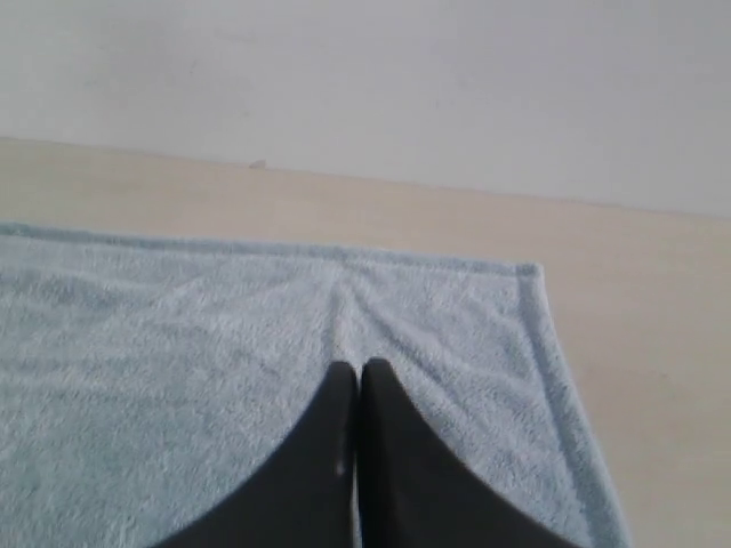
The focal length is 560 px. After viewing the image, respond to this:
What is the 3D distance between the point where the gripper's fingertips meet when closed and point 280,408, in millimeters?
258

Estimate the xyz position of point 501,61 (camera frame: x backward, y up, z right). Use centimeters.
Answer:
(-58.6, 19.7, 14.2)

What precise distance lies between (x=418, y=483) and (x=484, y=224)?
1.832 feet

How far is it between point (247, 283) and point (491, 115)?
13.05 inches

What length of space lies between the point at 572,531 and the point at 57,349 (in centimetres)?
34.5

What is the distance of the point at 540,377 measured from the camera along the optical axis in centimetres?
40.5

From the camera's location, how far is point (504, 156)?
65.3 cm

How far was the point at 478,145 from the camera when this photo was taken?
650 mm

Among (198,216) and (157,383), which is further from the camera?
(198,216)

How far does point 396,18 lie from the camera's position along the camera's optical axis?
0.575 metres

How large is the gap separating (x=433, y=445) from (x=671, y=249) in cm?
59.3

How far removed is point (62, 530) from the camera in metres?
0.286

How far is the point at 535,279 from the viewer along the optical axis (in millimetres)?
513

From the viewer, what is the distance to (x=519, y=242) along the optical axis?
0.583 metres

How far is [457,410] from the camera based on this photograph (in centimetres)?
37.1

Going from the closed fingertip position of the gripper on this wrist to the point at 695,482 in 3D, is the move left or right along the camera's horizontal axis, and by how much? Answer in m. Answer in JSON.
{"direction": "right", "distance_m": 0.196}

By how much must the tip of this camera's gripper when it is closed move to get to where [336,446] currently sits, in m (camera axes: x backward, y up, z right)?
(0.038, 0.004, -0.004)

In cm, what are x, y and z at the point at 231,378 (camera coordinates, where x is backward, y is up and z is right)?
(-38.3, -8.6, -9.1)

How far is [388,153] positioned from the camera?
67.2 cm

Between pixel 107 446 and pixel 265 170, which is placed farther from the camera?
pixel 265 170

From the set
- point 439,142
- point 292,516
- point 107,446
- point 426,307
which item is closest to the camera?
point 292,516

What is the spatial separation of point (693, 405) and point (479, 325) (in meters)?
0.155

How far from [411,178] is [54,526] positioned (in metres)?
0.508

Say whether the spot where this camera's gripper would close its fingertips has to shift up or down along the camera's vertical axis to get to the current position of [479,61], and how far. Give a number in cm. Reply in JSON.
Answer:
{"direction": "up", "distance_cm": 23.1}

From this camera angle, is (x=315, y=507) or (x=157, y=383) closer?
(x=315, y=507)

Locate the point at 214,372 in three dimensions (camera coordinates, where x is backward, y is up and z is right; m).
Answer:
(-0.386, -0.083, -0.103)

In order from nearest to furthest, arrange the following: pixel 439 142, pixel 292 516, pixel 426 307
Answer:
1. pixel 292 516
2. pixel 426 307
3. pixel 439 142
